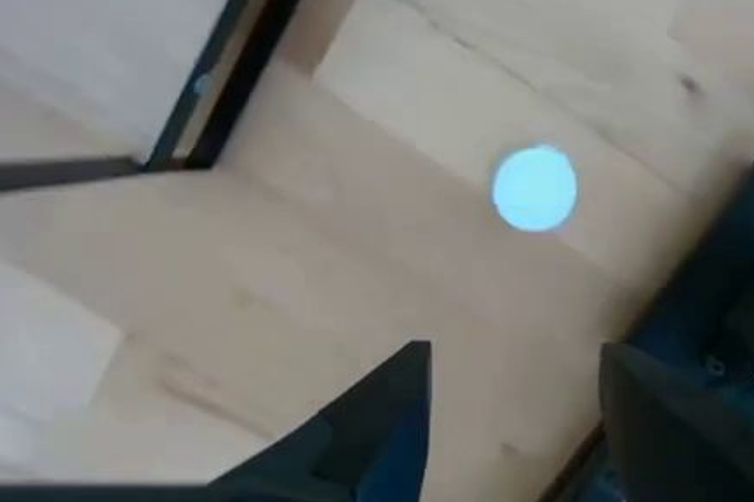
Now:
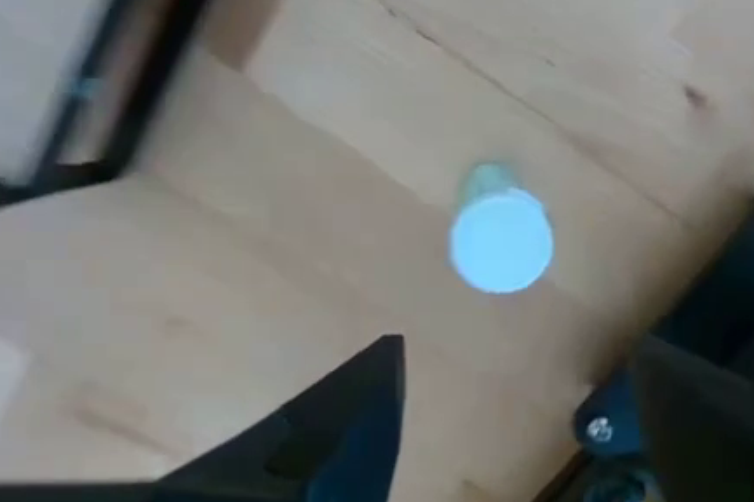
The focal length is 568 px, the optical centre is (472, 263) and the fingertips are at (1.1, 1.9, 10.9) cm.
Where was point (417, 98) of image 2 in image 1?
[455, 94]
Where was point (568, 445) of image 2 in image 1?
[595, 409]
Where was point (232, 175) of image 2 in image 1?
[305, 165]
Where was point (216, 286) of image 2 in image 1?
[289, 264]
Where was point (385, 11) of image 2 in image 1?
[429, 23]
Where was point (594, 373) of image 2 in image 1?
[616, 337]
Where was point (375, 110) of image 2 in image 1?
[421, 106]
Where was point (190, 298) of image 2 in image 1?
[267, 276]
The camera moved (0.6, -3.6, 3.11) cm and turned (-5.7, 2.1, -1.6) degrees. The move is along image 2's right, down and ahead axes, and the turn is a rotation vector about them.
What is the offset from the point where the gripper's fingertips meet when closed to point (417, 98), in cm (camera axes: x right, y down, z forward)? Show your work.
Match in image 1: (455, 94)
Lens distortion: small
With the camera's turn undone = (455, 94) rotated by (5.7, -2.1, 1.6) degrees = (439, 29)
Shift in y = 29 - 98 = -69 px
Pixels from centre = 29 - 263 = -234 px
Depth = (focal length * move down - pixels from centre * move ahead) / shift = (568 * (-3.6) - (-234) * 3.11) / (-69) = (-2044.8 - (-727.74)) / (-69) = -1317.06 / (-69) = 19.1 cm
Right of the camera = (x - centre x) * depth / focal length = (417 - 472) * 19.1 / 568 = -1.8 cm
Down from the camera = (y - centre y) * depth / focal length = (98 - 263) * 19.1 / 568 = -5.5 cm
Offset = (right, down, depth) - fingertips = (-1.8, -5.5, 19.1) - (1.1, 1.9, 10.9) = (-2.9, -7.4, 8.2) cm
If I closed now, would that point be between the fingertips? no
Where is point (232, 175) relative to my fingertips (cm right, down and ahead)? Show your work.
Match in image 1: (305, 165)
Lens distortion: small
With the camera's turn undone = (305, 165) rotated by (5.7, -2.1, 1.6) degrees = (282, 99)
Shift in y = 99 - 175 = -76 px
Pixels from centre = 99 - 263 = -164 px
Depth = (focal length * move down - pixels from centre * move ahead) / shift = (568 * (-3.6) - (-164) * 3.11) / (-76) = (-2044.8 - (-510.04)) / (-76) = -1534.76 / (-76) = 20.2 cm
Right of the camera = (x - centre x) * depth / focal length = (232 - 472) * 20.2 / 568 = -8.5 cm
Down from the camera = (y - centre y) * depth / focal length = (175 - 263) * 20.2 / 568 = -3.1 cm
Offset = (right, down, depth) - fingertips = (-8.5, -3.1, 20.2) - (1.1, 1.9, 10.9) = (-9.6, -5.0, 9.3) cm
If I closed now, would that point be between the fingertips? no
